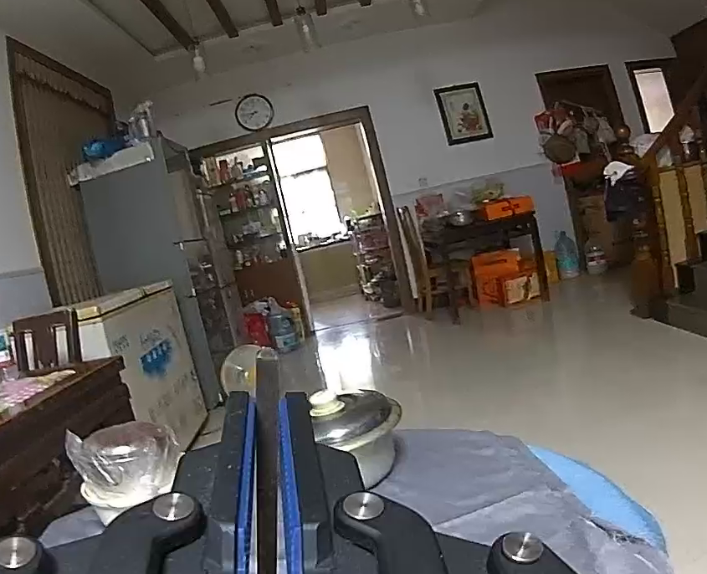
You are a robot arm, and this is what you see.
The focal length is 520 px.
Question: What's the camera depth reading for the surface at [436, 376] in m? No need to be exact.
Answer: 3.0

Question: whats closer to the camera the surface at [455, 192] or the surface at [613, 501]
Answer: surface at [613, 501]

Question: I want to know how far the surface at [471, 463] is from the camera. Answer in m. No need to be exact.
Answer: 0.7

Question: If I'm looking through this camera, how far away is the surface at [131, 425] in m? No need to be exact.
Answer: 0.7

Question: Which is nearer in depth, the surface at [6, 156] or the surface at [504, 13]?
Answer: surface at [6, 156]

